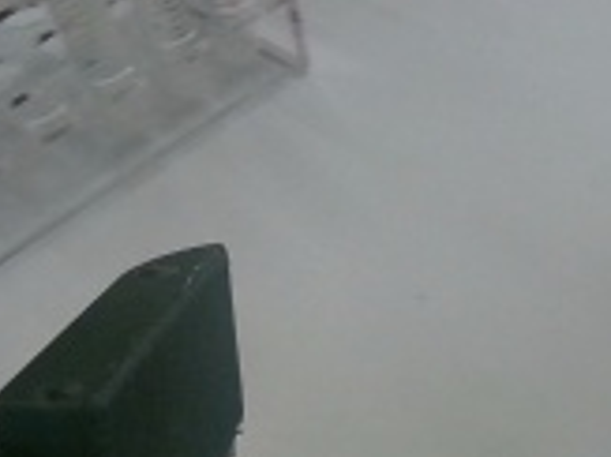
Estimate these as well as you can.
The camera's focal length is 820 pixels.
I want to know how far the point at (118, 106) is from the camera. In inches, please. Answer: Depth: 10.6 inches.
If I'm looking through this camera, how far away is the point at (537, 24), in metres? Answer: 0.303 metres, roughly.
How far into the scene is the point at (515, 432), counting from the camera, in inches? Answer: That's 7.4 inches.
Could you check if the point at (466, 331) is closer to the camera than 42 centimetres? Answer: Yes.
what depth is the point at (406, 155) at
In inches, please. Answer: 10.4 inches, roughly.
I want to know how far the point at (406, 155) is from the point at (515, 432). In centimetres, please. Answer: That's roughly 10.7 centimetres.
